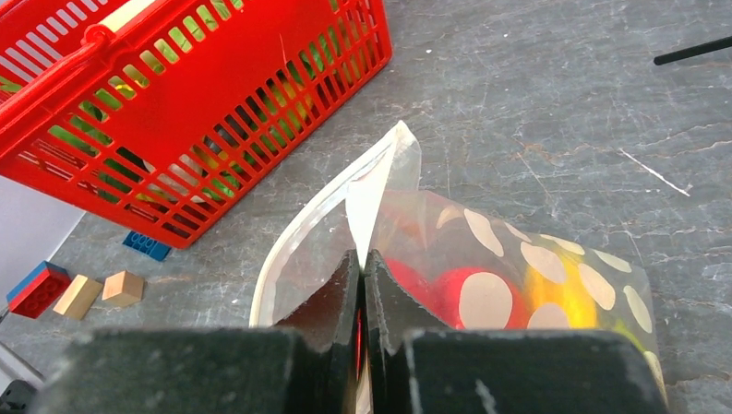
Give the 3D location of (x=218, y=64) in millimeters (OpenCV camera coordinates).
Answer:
(-142, -137, 383)

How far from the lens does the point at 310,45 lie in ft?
1.471

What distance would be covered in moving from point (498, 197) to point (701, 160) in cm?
16.5

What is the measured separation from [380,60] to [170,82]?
10.73 inches

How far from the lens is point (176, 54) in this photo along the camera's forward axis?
1.172 ft

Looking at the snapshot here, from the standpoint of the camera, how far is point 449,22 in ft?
1.819

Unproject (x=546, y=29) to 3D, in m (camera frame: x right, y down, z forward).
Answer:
(0.217, -0.215, 0.480)

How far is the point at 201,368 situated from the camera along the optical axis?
1.26 inches

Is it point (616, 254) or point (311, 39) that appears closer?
point (616, 254)

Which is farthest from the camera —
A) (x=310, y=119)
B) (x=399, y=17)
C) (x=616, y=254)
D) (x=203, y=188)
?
(x=399, y=17)

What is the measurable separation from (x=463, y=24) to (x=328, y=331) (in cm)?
55.5

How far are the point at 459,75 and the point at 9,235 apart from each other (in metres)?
0.710

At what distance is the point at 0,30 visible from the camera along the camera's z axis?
0.481 metres

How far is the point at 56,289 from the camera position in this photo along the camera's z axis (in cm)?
53.5

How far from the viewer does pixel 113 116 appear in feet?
1.135

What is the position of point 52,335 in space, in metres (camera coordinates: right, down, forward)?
(-0.401, 0.164, 0.503)

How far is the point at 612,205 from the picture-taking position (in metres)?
0.341

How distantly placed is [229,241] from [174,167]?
10.8 cm

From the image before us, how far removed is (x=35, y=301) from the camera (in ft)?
1.709

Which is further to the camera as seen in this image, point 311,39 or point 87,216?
point 87,216

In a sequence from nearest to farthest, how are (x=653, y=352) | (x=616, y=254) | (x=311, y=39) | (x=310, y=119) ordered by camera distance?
1. (x=653, y=352)
2. (x=616, y=254)
3. (x=311, y=39)
4. (x=310, y=119)

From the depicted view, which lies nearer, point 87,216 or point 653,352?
point 653,352

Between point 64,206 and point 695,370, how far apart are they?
2.711 ft
